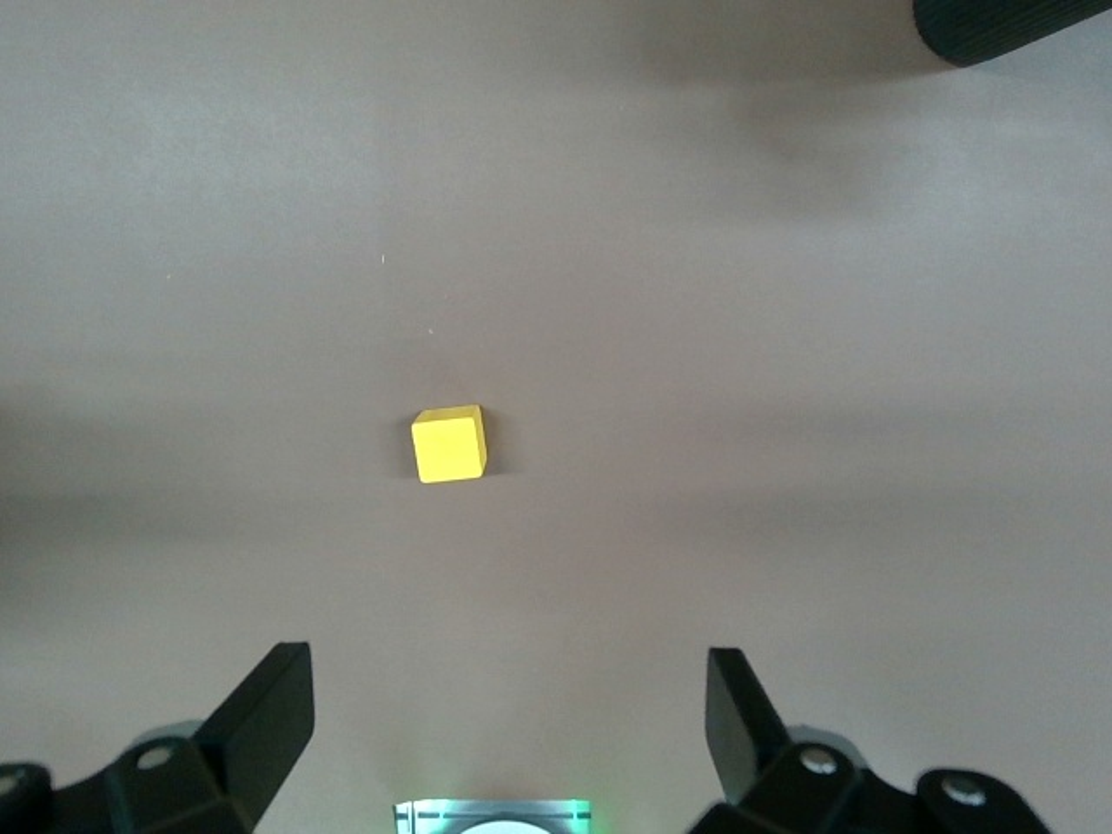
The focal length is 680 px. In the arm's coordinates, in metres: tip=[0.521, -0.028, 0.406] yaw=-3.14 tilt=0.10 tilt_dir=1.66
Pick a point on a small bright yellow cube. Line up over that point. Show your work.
Small bright yellow cube: at (449, 442)
Where the gripper would land: (537, 384)
Offset right in the image ~ -0.068 m
Offset up in the image ~ -0.036 m
Image right, in the arm's axes = (cos(yaw), sin(yaw)) = (cos(-3.14), sin(-3.14)) = (-1.000, -0.002)
Image up, in the arm's axes = (-sin(yaw), cos(yaw)) = (0.002, -1.000)
Move = offset right * image right + offset up * image up = -0.068 * (-1.000, -0.002) + (-0.036) * (0.002, -1.000) = (0.068, 0.036) m
New position = tip + move = (0.521, -0.028) + (0.068, 0.036) = (0.589, 0.008) m
Length of the move = sqrt(0.068**2 + 0.036**2) = 0.077 m
Lined up already (within 0.02 m)? 0.077 >= 0.02, so no
